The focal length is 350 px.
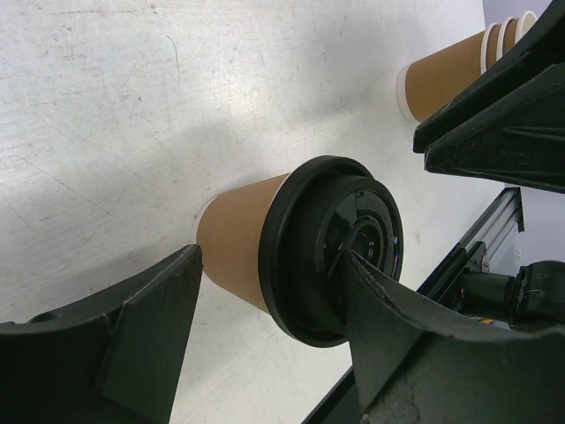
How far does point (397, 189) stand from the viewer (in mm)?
375

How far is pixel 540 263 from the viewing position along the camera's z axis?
0.414 metres

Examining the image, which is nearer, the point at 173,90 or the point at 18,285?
the point at 18,285

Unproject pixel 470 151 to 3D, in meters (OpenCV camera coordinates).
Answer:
(0.090, -0.031, 0.164)

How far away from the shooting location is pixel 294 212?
0.459 ft

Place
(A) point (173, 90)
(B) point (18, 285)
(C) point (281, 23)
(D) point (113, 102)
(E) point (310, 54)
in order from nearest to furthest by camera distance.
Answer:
(B) point (18, 285), (D) point (113, 102), (A) point (173, 90), (C) point (281, 23), (E) point (310, 54)

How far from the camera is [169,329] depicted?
0.109 m

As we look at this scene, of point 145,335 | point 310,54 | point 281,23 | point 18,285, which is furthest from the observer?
point 310,54

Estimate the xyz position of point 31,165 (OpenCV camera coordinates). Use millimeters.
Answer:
(-116, -24, 160)

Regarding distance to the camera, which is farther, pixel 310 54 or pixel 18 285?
pixel 310 54

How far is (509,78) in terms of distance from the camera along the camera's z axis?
17.2 cm

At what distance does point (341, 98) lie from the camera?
0.309 metres

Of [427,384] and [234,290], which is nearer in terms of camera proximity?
[427,384]

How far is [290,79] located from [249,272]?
0.178 meters

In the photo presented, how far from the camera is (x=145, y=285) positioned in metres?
0.097

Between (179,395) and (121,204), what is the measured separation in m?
0.121

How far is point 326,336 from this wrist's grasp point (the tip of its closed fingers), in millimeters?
43

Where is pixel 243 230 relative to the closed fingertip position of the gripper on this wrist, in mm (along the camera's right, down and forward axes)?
(-12, -10, 7)

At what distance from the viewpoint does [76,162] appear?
17.2cm

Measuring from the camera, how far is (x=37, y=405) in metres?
0.056

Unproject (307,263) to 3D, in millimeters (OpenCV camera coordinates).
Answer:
(10, 18, 132)

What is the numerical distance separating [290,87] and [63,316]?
9.24 inches

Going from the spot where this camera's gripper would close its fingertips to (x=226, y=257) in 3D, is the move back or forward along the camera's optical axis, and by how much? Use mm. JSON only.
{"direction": "forward", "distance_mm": 21}

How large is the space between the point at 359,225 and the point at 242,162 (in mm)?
117

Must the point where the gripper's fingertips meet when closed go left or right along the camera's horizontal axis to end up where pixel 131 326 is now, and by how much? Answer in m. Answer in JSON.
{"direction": "left", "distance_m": 0.031}

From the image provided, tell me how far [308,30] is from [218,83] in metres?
0.105

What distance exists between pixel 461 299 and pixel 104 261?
1.458 feet
